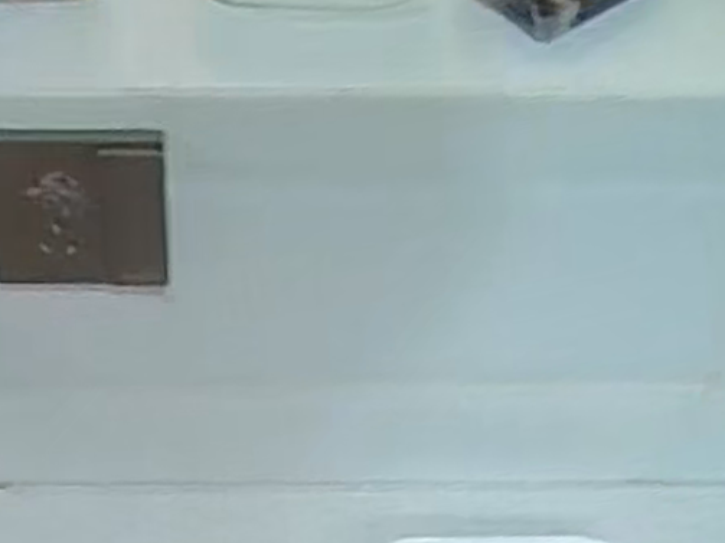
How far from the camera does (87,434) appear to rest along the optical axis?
703 millimetres

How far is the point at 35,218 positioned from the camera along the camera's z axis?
1.729ft

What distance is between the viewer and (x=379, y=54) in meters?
0.542

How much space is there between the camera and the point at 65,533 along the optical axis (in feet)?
2.250

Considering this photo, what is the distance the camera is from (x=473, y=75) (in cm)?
53.9

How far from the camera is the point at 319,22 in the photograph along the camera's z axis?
0.542 m

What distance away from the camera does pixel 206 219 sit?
672mm
